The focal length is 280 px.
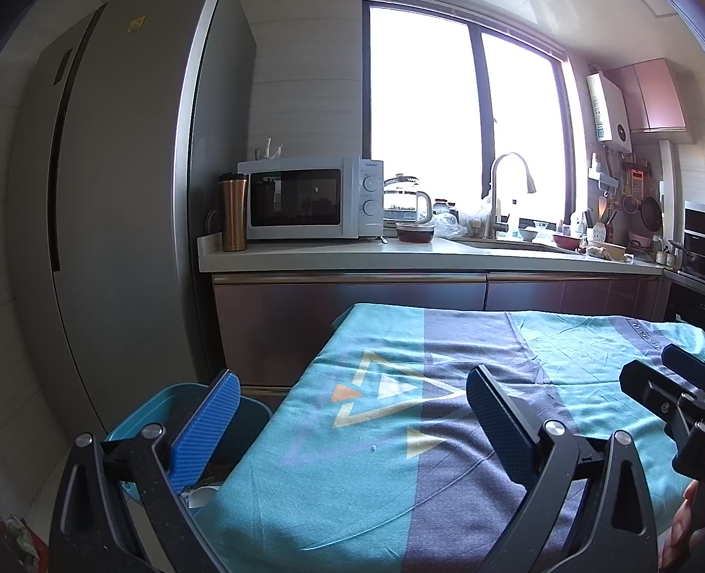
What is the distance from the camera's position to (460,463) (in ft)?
0.590

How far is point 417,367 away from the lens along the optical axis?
1.068 feet

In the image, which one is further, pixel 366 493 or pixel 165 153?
pixel 165 153

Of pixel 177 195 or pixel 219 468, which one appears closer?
pixel 219 468

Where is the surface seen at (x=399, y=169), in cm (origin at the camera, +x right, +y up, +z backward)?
(23.0, 57.1, -128.4)

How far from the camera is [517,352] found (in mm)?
350

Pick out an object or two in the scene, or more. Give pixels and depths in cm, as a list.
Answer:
- teal bin [158,406]: 29.9 cm
- counter [442,261]: 68.7 cm
- tiny pale crumb [373,447]: 20.3 cm

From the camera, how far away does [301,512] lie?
0.140m

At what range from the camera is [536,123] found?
126.4 centimetres

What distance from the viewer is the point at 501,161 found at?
108.1cm

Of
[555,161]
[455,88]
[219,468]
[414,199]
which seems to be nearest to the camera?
[219,468]

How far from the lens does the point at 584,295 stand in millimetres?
766

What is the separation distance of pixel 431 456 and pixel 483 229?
1.177 metres

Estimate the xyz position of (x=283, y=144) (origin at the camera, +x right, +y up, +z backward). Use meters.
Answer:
(-0.293, 0.605, -1.074)

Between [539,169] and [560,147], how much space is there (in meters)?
0.302

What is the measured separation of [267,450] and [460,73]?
1754 millimetres

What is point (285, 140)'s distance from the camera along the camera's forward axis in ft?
3.512

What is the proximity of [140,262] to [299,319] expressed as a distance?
419 mm
